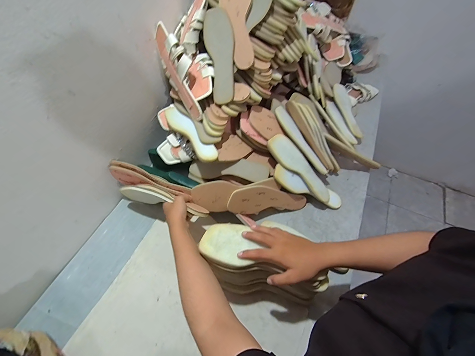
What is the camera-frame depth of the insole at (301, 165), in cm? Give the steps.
Edges: (272, 137), (327, 202)
True span parallel to the image plane ≈ 24.9 cm
Span in pixels = sqrt((327 - 272)^2 + (202 - 137)^2) = 85 px
Focal length ≈ 220 px
Distance = focal length * true span / span in pixels = 220 * 24.9 / 85 = 64.4 cm
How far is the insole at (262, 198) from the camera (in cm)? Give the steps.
Edges: (227, 205), (305, 197)
True span parallel to the image plane ≈ 22.3 cm
Span in pixels = sqrt((305 - 227)^2 + (205 - 197)^2) = 78 px
Distance = focal length * true span / span in pixels = 220 * 22.3 / 78 = 62.9 cm
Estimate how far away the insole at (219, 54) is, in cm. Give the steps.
Edges: (213, 7), (229, 102)
True span parallel to the image plane ≈ 24.7 cm
Span in pixels = sqrt((229 - 213)^2 + (102 - 7)^2) = 96 px
Distance = focal length * true span / span in pixels = 220 * 24.7 / 96 = 56.6 cm
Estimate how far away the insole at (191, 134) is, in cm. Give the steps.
Edges: (166, 109), (215, 160)
True span parallel to the image plane ≈ 19.6 cm
Span in pixels = sqrt((215 - 166)^2 + (160 - 109)^2) = 71 px
Distance = focal length * true span / span in pixels = 220 * 19.6 / 71 = 60.7 cm
